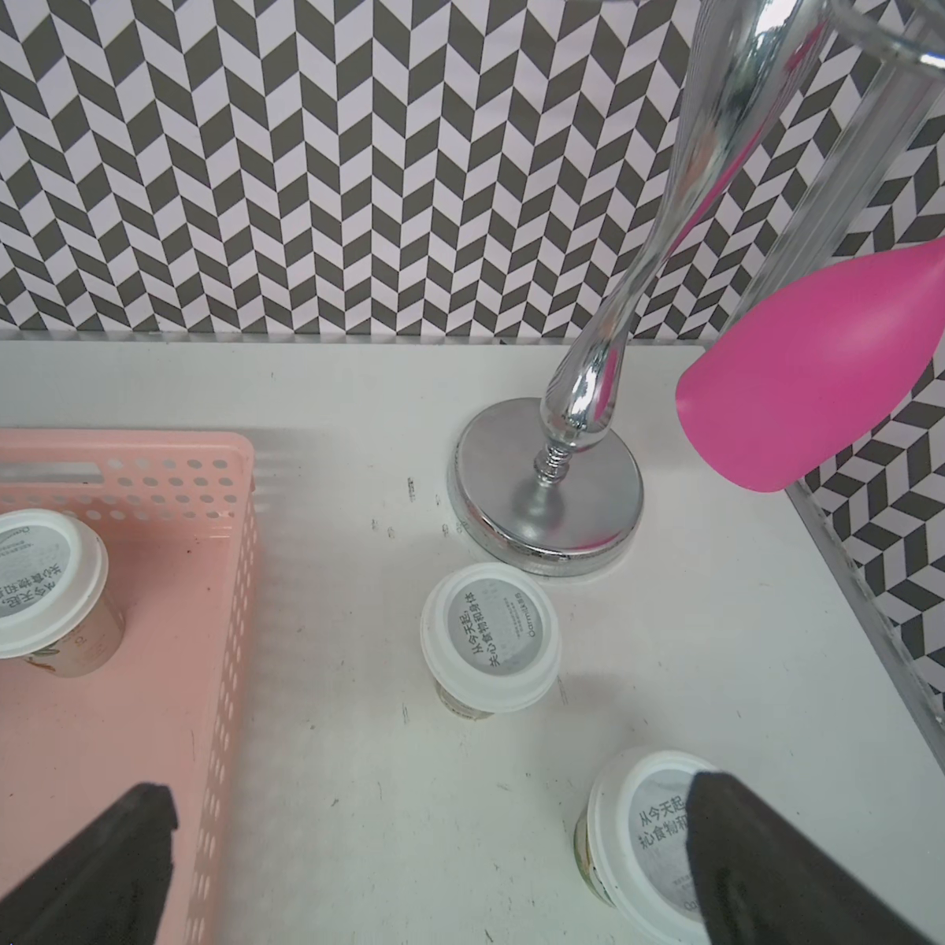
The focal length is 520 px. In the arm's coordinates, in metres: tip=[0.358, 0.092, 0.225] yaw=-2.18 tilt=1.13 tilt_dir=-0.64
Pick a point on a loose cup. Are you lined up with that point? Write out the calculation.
Loose cup: at (490, 633)
Spot straight below the gripper: (374, 886)
Gap right in the picture ≈ 0.055 m
Gap up in the picture ≈ 0.097 m
Picture right, in the arm's axes = (cos(yaw), sin(yaw)) = (cos(-2.18), sin(-2.18)) = (-0.572, -0.820)
Picture up, in the arm's axes = (-sin(yaw), cos(yaw)) = (0.820, -0.572)
Move = gap right * picture right + gap up * picture up = 0.055 * (-0.572, -0.820) + 0.097 * (0.820, -0.572) = (0.048, -0.101) m
New position = tip + move = (0.358, 0.092) + (0.048, -0.101) = (0.406, -0.009) m
Length of the move = sqrt(0.048^2 + (-0.101)^2) = 0.112 m
Lined up (within 0.02 m)? 0.112 >= 0.02, so no
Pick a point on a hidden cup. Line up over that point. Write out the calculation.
Hidden cup: at (637, 818)
Spot straight below the gripper: (374, 886)
Gap right in the picture ≈ 0.112 m
Gap up in the picture ≈ 0.021 m
Picture right, in the arm's axes = (cos(yaw), sin(yaw)) = (cos(-2.18), sin(-2.18)) = (-0.572, -0.820)
Picture up, in the arm's axes = (-sin(yaw), cos(yaw)) = (0.820, -0.572)
Move = gap right * picture right + gap up * picture up = 0.112 * (-0.572, -0.820) + 0.021 * (0.820, -0.572) = (-0.047, -0.104) m
New position = tip + move = (0.358, 0.092) + (-0.047, -0.104) = (0.311, -0.012) m
Length of the move = sqrt((-0.047)^2 + (-0.104)^2) = 0.114 m
Lined up already (within 0.02 m)? 0.114 >= 0.02, so no
